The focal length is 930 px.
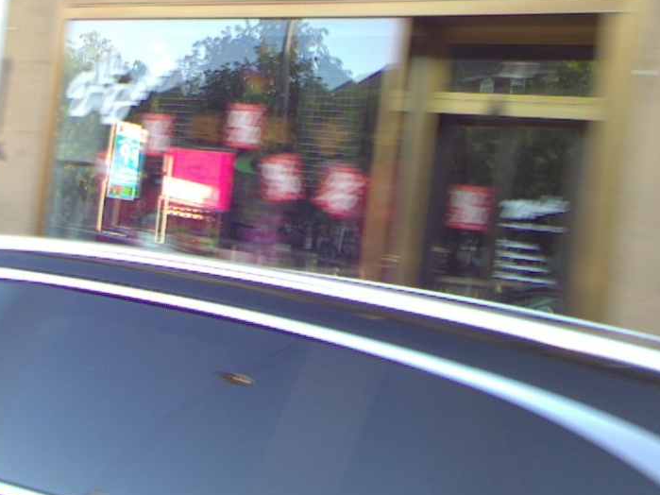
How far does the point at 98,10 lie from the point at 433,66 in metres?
2.48

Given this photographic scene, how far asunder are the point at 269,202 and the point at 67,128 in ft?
6.14

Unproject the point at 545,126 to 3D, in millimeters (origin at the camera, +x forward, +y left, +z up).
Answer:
(6651, -1374, 782)

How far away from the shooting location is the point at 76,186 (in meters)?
6.99

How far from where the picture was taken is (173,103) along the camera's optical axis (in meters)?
9.55

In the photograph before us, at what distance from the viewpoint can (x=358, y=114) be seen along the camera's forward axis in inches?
557

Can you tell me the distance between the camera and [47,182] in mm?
6837

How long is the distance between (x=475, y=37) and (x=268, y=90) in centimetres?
155

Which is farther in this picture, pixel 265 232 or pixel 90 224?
pixel 90 224

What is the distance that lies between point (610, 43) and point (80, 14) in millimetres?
3671

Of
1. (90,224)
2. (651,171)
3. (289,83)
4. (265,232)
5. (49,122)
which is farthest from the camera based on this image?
(289,83)

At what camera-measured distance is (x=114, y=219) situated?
7.90m

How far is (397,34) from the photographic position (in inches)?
238

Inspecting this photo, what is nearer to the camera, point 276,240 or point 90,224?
point 276,240

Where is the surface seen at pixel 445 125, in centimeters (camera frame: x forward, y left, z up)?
(692, -77, 84)

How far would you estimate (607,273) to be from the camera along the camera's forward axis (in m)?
5.63

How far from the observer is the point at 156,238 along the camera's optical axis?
692 cm

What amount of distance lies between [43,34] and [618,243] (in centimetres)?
435

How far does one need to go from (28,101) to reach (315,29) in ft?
7.50

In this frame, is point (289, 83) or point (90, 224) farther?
point (289, 83)

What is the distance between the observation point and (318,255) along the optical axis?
23.0 feet

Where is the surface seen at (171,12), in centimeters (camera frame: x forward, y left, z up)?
(661, 114, 163)

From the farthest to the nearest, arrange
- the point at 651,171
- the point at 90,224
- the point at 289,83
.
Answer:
the point at 289,83
the point at 90,224
the point at 651,171
